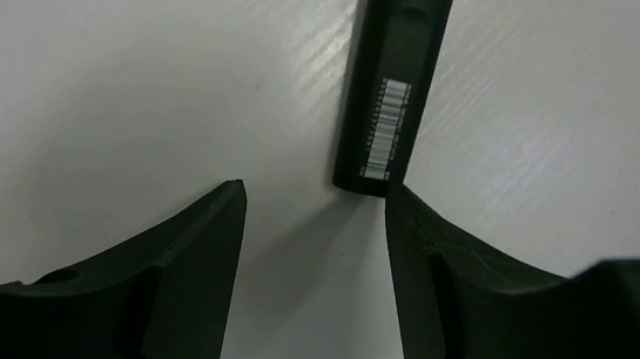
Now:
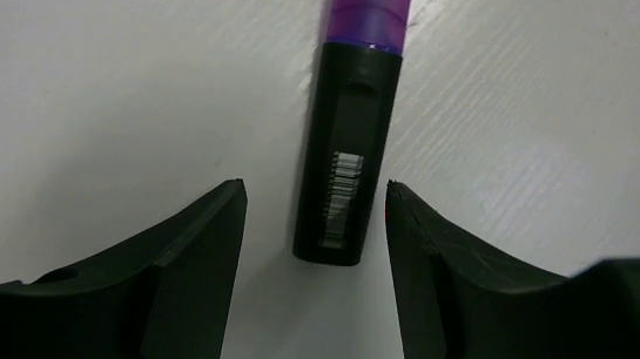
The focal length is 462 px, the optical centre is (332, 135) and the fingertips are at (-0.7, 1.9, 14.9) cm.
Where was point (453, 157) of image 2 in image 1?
[495, 97]
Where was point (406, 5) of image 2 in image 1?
out of view
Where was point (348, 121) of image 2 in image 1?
[397, 47]
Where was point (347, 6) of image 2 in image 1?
out of view
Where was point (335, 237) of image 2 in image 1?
[377, 167]
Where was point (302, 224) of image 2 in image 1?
[344, 152]
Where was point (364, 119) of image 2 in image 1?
[415, 45]
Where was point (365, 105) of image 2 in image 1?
[417, 30]
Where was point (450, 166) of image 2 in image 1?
[491, 106]
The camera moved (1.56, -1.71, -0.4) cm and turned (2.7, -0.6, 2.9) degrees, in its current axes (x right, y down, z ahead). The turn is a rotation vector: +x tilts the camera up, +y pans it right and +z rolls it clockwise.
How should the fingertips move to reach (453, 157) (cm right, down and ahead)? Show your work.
Match in image 1: (495, 97)
Lens distortion: small
Without the rotation = (495, 97) rotated by (-2.7, 0.6, -2.9) degrees = (498, 110)
Shift in y = 110 − 157 = -47 px
Pixels from centre = 110 − 135 = -25 px
Depth = (focal length × move down − pixels from centre × move ahead) / shift = (462 × (-1.71) − (-25) × (-0.4)) / (-47) = (-790.02 − 10) / (-47) = -800.02 / (-47) = 17.0 cm
Right of the camera = (x − centre x) × depth / focal length = (453 − 332) × 17.0 / 462 = 4.5 cm
Down from the camera = (y − centre y) × depth / focal length = (157 − 135) × 17.0 / 462 = 0.8 cm
Offset = (right, down, depth) − fingertips = (4.5, 0.8, 17.0) − (-0.7, 1.9, 14.9) = (5.2, -1.1, 2.1) cm
Between the fingers? no
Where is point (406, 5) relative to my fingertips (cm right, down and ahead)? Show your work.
Match in image 1: out of view, so can't triangulate
Estimated depth ≈ 15.0 cm
Right of the camera = (x − centre x) × depth / focal length = (406 − 332) × 15.0 / 462 = 2.4 cm
Down from the camera = (y − centre y) × depth / focal length = (5 − 135) × 15.0 / 462 = -4.2 cm
Offset = (right, down, depth) − fingertips = (2.4, -4.2, 15.0) − (-0.7, 1.9, 14.9) = (3.1, -6.1, 0.1) cm
Between the fingers? no
